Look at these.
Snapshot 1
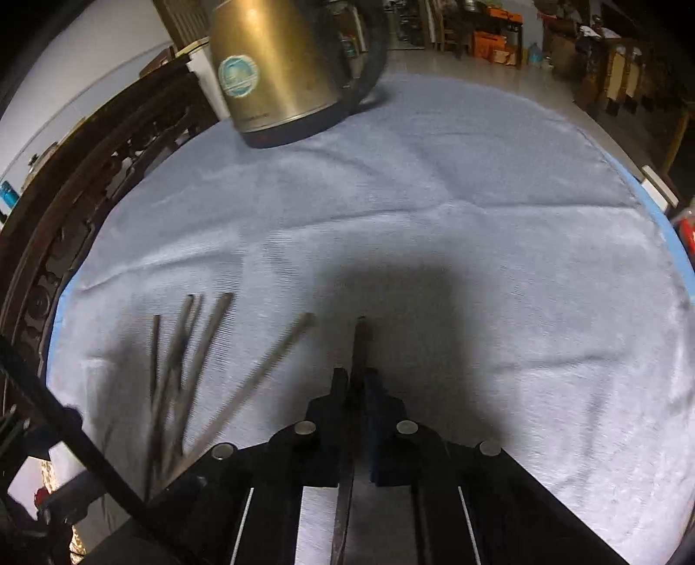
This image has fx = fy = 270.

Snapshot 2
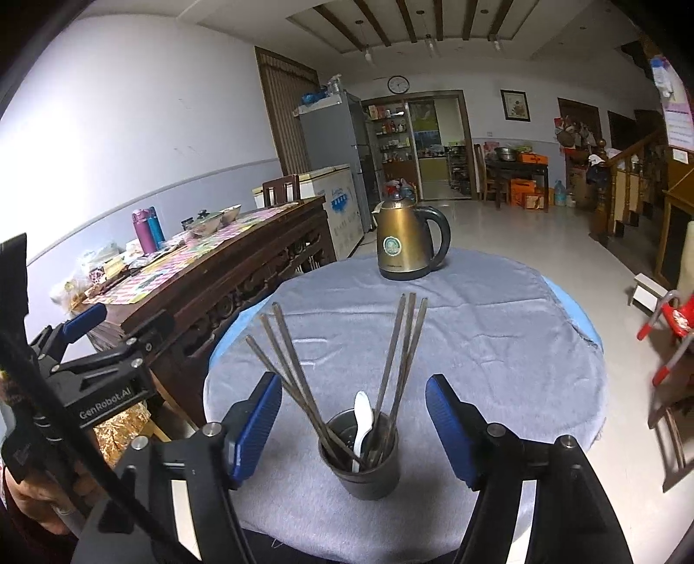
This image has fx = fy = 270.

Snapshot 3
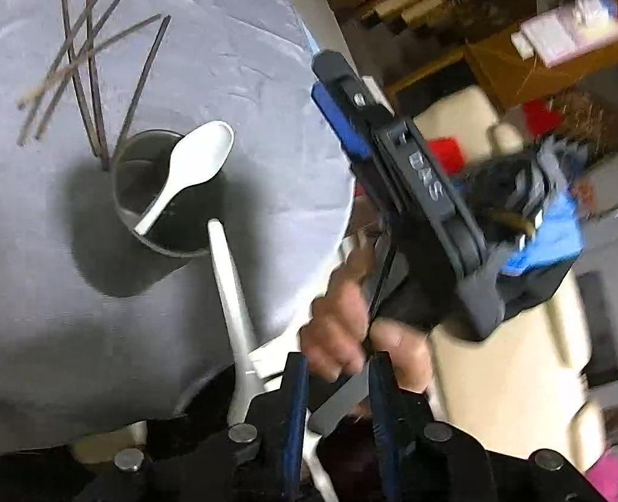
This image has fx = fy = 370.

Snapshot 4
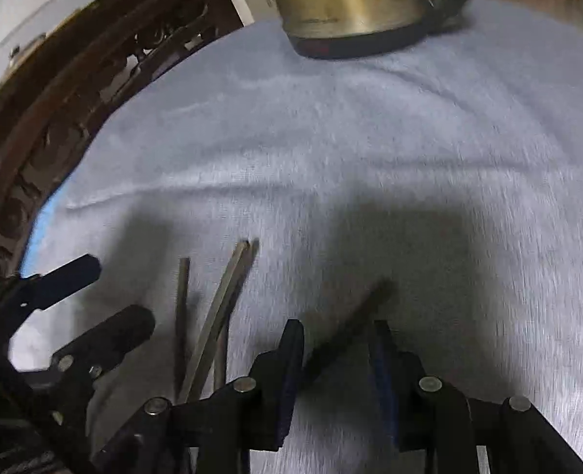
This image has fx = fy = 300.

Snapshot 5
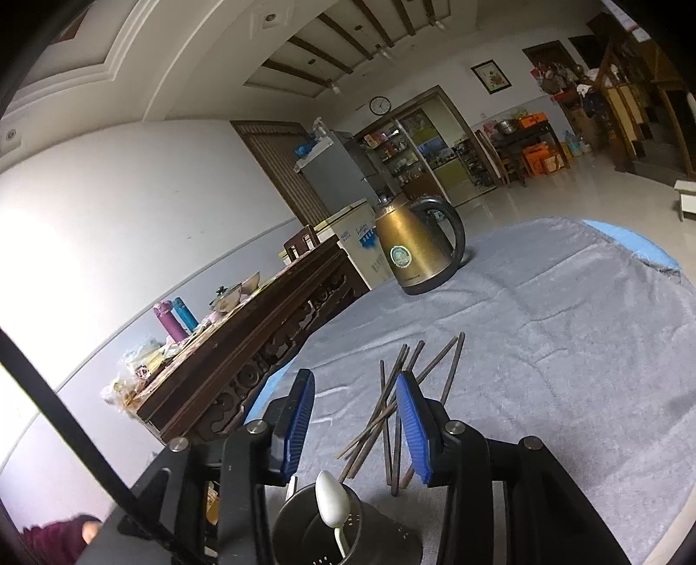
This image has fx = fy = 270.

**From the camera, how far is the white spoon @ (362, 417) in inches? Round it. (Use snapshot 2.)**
About 10 inches.

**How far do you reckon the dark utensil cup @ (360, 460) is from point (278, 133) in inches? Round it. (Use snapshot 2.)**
About 118 inches.

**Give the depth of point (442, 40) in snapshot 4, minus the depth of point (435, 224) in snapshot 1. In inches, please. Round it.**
2 inches.

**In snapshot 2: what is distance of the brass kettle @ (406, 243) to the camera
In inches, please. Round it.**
About 26 inches.

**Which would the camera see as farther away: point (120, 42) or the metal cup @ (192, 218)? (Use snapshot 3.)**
Point (120, 42).

